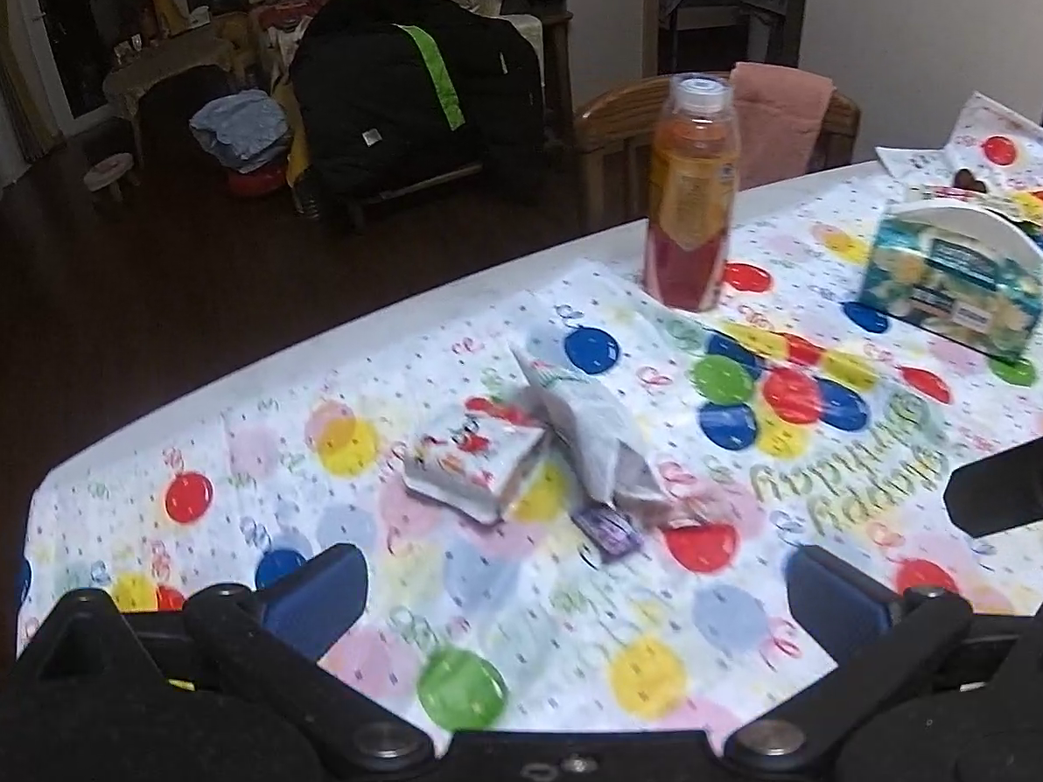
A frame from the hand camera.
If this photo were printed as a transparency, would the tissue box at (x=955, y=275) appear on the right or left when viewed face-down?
Left.
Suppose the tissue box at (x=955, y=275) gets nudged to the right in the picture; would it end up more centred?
No.
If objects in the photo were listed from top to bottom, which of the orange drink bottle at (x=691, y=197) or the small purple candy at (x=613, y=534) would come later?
The small purple candy.
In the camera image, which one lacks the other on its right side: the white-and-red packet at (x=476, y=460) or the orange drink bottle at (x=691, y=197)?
The orange drink bottle.
